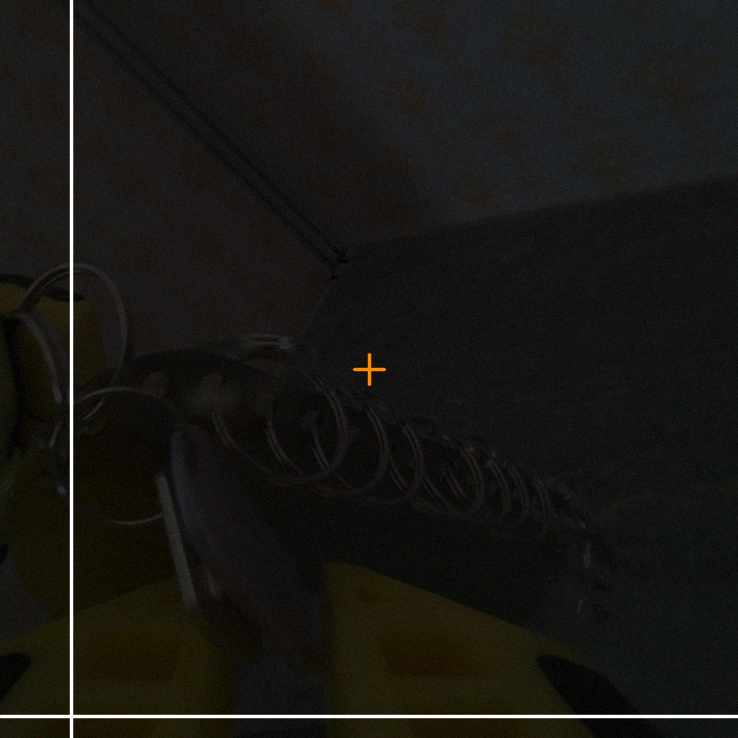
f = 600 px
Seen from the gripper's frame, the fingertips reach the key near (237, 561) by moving 0.005 m to the left, 0.025 m up and 0.020 m back.
